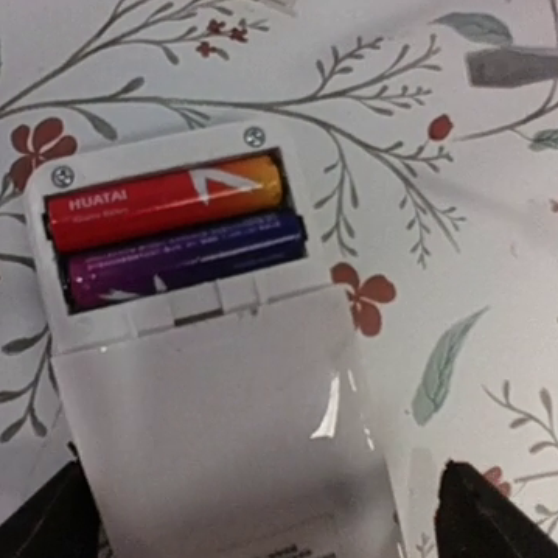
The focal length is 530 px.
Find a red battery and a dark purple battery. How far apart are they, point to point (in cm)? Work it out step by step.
Red battery: at (109, 213), depth ≈ 9.0 cm
Dark purple battery: at (205, 254), depth ≈ 9.3 cm
Gap across the image ≈ 1.8 cm
Depth gap = 9.3 - 9.0 = 0.3 cm
Distance = sqrt(gap across the image^2 + depth gap^2) = sqrt(1.8^2 + 0.3^2) = 1.8 cm
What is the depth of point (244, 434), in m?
0.088
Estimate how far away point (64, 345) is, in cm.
8.5
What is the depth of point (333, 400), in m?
0.092
